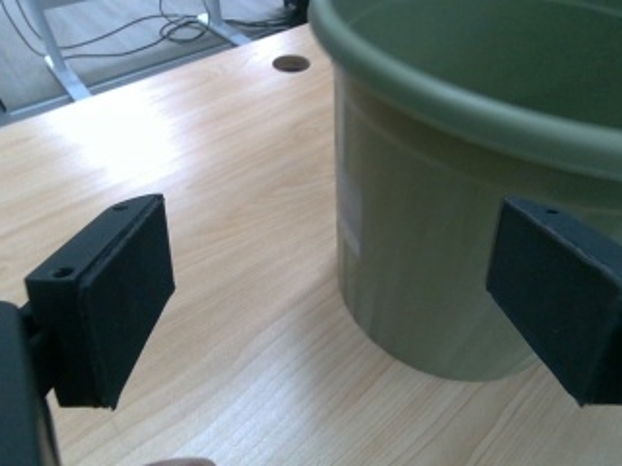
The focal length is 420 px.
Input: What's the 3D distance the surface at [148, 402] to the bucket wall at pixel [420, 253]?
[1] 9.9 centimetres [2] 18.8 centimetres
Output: 2
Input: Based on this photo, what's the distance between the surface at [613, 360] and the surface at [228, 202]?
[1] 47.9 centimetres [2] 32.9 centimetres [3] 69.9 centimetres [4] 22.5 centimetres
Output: 2
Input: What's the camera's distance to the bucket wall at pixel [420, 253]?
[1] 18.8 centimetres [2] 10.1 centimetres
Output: 1
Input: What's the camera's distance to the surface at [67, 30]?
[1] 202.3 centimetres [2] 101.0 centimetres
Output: 1
